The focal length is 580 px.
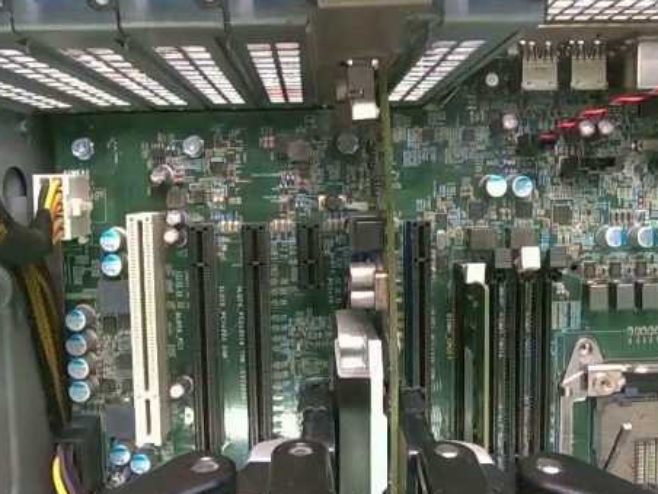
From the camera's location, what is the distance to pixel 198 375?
219 millimetres

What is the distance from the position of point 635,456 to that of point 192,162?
0.685 feet

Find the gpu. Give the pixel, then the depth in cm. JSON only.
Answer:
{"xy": [361, 354], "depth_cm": 14.1}

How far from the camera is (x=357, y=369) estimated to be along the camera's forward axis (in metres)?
0.137

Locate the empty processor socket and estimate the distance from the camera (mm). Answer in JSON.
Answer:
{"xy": [657, 432], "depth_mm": 228}

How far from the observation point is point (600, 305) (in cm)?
21.9

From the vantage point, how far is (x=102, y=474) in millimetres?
221

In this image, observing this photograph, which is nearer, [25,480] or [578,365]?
[25,480]

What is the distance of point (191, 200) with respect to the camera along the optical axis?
217 millimetres

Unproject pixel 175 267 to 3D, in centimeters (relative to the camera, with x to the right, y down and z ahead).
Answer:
(-5.8, 0.8, 21.8)

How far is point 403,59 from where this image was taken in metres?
0.147

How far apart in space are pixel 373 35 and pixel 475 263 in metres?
0.125

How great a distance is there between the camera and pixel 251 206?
0.218m

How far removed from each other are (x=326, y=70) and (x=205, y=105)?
0.263ft

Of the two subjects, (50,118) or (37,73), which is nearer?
(37,73)

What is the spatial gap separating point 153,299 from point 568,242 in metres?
0.158

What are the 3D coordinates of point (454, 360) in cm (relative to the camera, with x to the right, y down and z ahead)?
(4.9, 4.4, 22.5)

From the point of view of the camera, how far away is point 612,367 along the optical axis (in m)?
0.223
